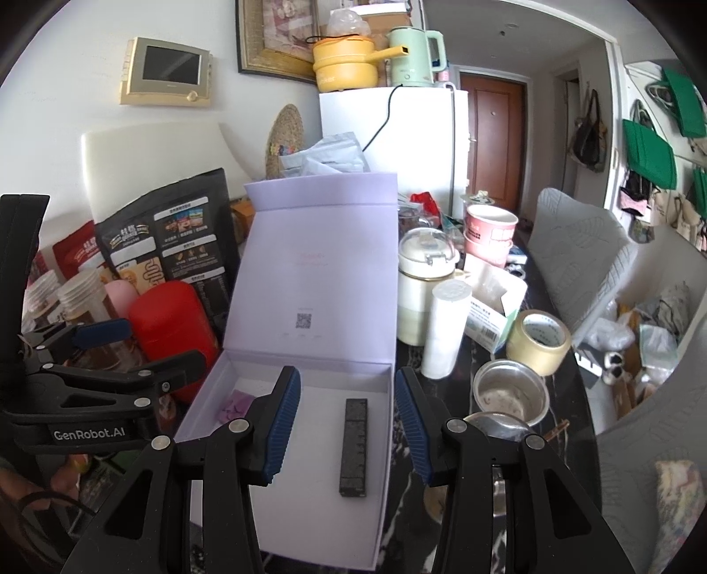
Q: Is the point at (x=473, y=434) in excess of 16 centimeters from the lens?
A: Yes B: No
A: B: No
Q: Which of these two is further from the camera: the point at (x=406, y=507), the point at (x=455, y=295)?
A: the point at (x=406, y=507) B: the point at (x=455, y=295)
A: B: the point at (x=455, y=295)
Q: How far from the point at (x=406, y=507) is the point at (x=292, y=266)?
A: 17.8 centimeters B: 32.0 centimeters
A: B: 32.0 centimeters
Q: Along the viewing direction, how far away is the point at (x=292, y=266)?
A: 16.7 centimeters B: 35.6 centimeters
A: B: 35.6 centimeters
